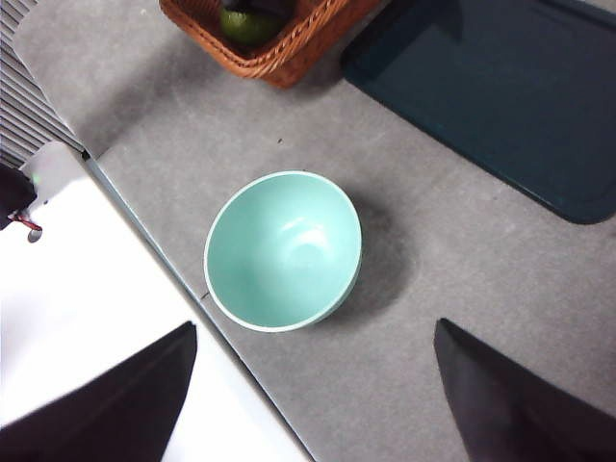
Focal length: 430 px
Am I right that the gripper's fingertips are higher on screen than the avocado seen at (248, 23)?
no
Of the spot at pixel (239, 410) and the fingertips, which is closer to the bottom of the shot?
the spot at pixel (239, 410)
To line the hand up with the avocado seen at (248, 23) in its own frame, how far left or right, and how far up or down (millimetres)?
left: 65mm, up: 106mm
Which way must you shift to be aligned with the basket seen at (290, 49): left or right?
left
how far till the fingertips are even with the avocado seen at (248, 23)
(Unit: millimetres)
365mm
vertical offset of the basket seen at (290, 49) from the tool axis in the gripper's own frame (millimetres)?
up: 81mm
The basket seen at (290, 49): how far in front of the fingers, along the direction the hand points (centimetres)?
29.0cm
